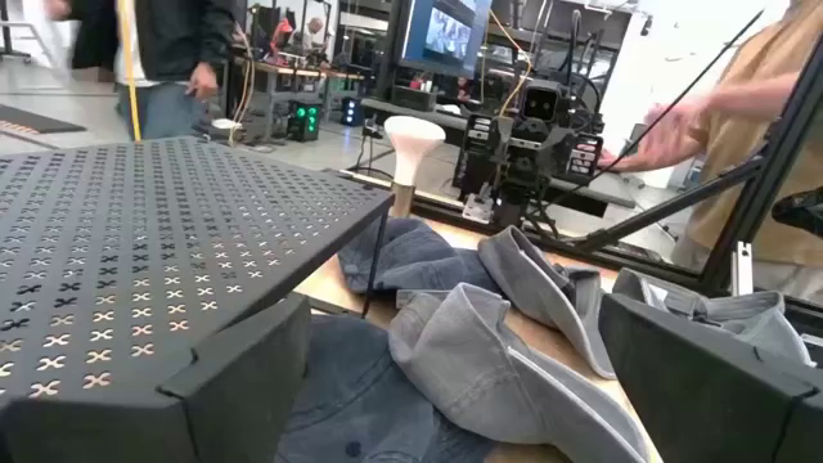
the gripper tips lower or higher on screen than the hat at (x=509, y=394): higher
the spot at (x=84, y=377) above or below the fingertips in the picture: below
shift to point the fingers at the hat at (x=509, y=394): right by 0.05 meters; down by 0.14 meters
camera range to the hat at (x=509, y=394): 0.28 meters
